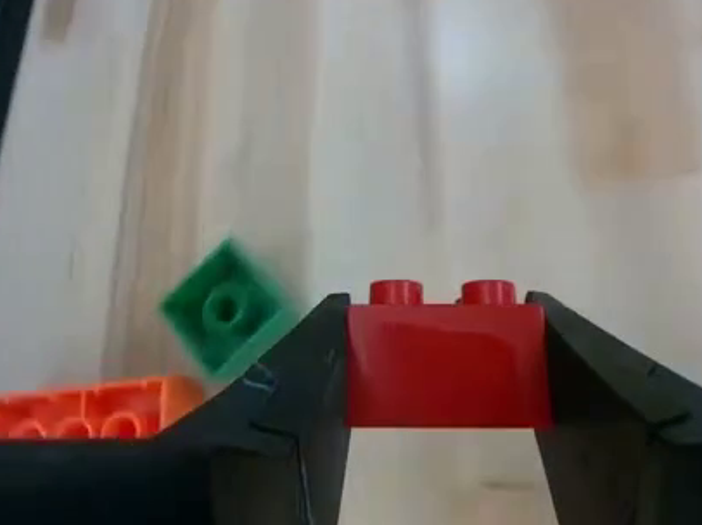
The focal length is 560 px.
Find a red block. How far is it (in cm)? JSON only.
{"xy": [448, 360], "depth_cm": 9.1}
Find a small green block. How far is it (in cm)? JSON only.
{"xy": [229, 311], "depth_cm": 17.8}
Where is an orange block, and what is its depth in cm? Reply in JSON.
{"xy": [125, 410], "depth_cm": 17.0}
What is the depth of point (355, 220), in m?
0.20
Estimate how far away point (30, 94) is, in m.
0.24
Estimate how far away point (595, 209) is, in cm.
18.4
